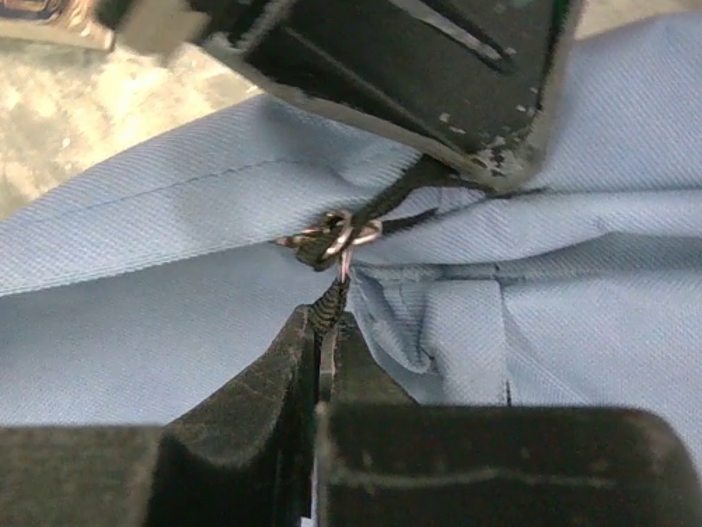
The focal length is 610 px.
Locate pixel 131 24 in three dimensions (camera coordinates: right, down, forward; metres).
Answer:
(-0.025, -0.027, 0.067)

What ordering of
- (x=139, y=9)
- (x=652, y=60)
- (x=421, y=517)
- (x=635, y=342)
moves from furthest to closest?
(x=635, y=342), (x=652, y=60), (x=139, y=9), (x=421, y=517)

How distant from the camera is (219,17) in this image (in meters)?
0.080

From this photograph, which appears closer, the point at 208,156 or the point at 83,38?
the point at 208,156

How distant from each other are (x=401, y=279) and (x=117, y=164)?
7.4 centimetres

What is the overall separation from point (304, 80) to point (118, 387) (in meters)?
0.128

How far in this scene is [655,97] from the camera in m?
0.133

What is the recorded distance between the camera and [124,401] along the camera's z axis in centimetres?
18.6

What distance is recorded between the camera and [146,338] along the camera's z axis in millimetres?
187

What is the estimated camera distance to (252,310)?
7.33 inches

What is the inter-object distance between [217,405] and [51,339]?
0.408 ft

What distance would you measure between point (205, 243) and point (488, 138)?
0.064 metres

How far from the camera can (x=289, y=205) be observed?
13.2 cm

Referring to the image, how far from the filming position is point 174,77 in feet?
0.857

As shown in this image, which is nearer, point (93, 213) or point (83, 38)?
point (93, 213)

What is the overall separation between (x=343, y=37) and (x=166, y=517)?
8.0cm

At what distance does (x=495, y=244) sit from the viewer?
14.5cm

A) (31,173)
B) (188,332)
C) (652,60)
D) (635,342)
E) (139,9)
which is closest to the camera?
(139,9)

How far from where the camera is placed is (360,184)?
13.4 cm

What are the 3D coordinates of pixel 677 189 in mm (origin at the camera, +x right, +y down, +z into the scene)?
(75, -17, 139)

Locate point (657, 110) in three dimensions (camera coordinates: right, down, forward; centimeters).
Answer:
(6.8, -3.4, 13.3)

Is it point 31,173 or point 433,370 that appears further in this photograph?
point 31,173
